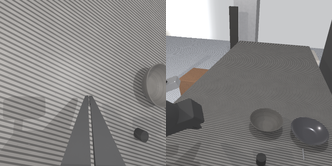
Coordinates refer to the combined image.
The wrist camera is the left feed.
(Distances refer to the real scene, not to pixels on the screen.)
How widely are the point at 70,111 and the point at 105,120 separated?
10.4 centimetres

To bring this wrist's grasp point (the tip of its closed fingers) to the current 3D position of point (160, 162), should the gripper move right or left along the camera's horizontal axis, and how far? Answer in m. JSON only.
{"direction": "right", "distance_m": 0.257}

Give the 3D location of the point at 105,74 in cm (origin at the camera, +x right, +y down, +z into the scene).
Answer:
(6.8, -2.6, 26.9)

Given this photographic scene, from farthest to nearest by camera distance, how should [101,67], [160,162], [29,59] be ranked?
[160,162] → [101,67] → [29,59]

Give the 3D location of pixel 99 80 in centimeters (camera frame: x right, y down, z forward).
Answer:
(4.6, -0.8, 26.0)

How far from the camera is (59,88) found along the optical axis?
221 mm

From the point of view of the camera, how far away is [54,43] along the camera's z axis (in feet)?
0.741

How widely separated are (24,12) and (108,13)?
9.42 inches

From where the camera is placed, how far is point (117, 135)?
266 millimetres

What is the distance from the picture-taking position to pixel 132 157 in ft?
0.912

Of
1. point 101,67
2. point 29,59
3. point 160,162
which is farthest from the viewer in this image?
point 160,162

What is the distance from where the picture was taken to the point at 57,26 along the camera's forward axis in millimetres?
231

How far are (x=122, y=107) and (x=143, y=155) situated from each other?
174 mm

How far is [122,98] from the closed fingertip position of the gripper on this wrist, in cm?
15.5

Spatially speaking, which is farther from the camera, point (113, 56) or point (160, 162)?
point (160, 162)

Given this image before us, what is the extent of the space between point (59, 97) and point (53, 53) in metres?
0.109

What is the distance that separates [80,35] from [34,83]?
0.174 metres

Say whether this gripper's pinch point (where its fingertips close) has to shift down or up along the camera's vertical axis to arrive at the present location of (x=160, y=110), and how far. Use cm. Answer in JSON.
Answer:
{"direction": "down", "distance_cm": 7.7}

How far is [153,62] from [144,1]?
0.789 feet

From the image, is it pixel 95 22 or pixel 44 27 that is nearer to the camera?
pixel 44 27

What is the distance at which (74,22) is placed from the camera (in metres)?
0.248

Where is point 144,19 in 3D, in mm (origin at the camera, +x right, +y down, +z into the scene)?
(232, -241, 343)

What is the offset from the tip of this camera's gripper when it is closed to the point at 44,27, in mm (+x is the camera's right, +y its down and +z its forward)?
(-105, -161, 44)

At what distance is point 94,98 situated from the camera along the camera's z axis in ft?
0.822

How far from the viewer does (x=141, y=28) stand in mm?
335

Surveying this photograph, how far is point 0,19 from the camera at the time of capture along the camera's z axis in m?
0.193
